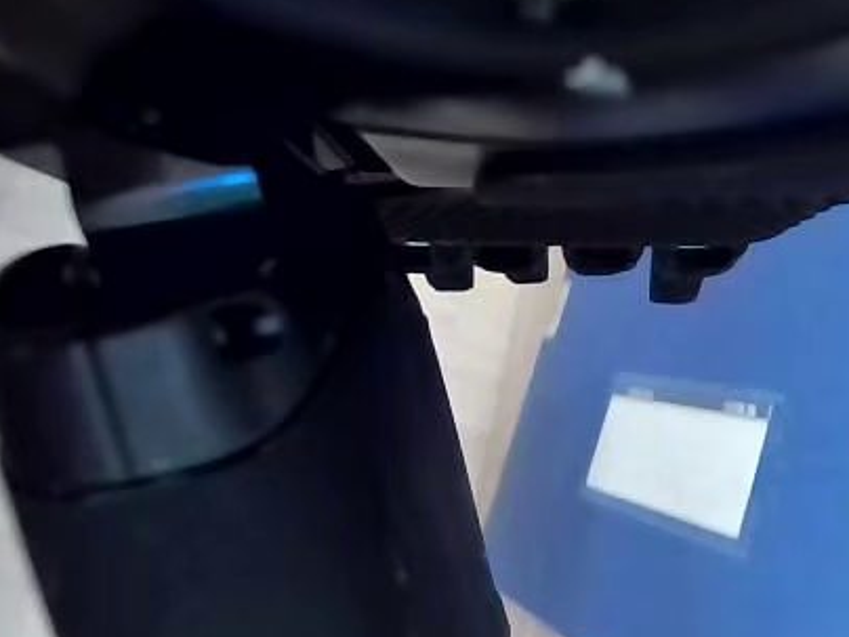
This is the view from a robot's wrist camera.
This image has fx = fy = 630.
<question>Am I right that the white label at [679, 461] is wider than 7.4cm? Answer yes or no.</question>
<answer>no</answer>
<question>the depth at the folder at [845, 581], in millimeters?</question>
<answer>around 184mm</answer>
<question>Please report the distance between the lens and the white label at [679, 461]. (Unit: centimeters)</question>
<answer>around 24cm</answer>
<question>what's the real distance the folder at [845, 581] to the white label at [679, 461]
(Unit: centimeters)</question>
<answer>around 7cm</answer>
